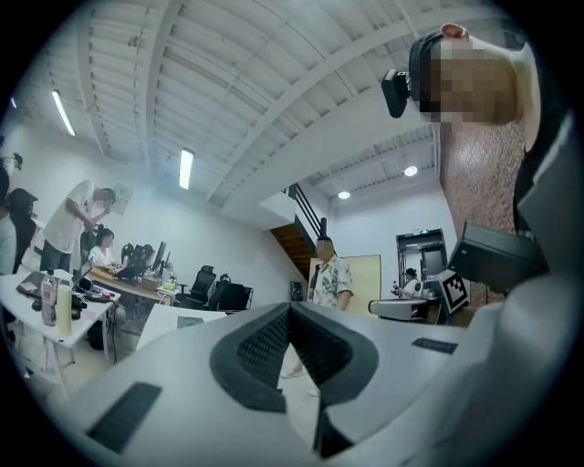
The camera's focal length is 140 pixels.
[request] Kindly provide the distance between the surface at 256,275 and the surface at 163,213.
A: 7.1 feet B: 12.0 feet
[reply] B
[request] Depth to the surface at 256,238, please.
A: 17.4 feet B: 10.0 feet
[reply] A
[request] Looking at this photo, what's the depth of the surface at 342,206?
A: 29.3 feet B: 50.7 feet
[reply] A
